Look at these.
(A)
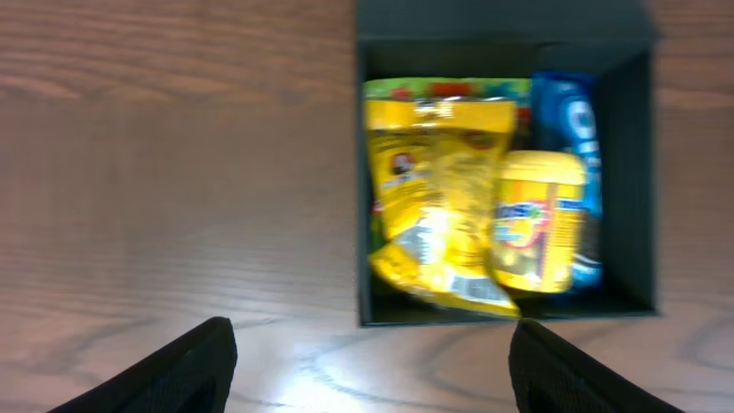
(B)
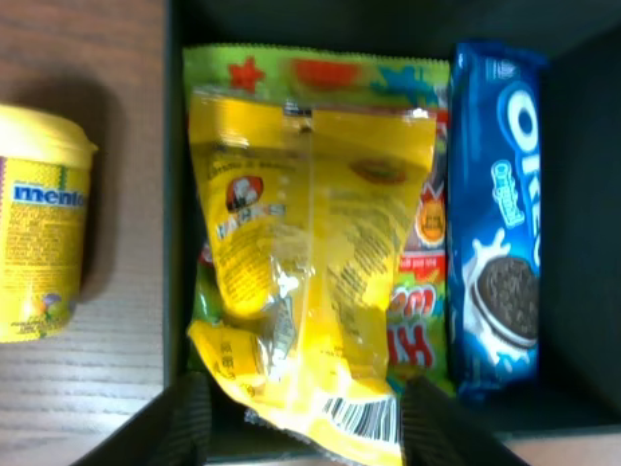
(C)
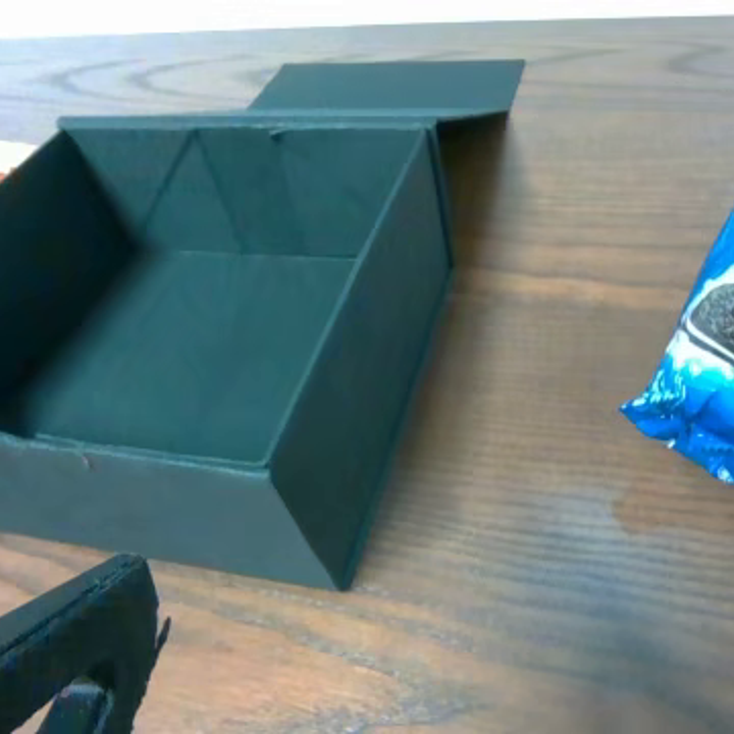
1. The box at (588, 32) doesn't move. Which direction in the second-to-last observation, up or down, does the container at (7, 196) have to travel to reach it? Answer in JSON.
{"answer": "up"}
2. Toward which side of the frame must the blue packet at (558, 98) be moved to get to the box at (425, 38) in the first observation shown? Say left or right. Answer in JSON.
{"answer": "left"}
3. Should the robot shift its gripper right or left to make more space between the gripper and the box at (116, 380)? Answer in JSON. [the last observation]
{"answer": "right"}
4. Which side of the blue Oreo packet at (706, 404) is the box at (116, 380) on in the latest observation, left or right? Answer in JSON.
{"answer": "left"}
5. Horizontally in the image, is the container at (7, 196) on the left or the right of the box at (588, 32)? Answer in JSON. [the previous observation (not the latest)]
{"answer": "left"}
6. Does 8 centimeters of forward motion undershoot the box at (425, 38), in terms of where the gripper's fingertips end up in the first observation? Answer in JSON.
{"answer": true}
